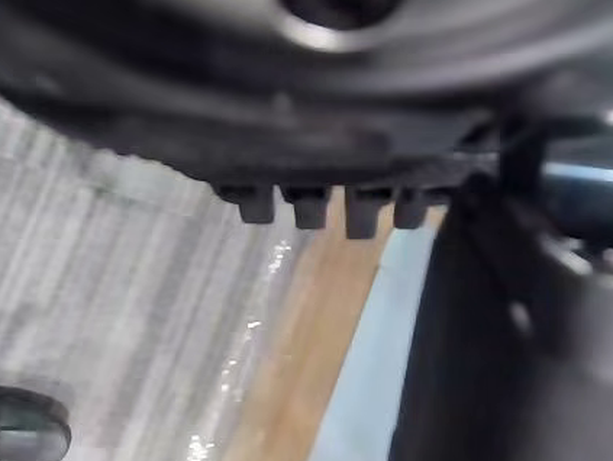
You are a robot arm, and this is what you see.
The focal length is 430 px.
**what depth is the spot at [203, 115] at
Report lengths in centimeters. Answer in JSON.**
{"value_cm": 5.7}

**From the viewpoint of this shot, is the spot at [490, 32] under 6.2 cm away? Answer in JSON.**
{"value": true}

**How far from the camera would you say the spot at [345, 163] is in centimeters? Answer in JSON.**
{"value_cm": 7.0}

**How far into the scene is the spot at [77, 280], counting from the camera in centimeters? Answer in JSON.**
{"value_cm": 62.2}

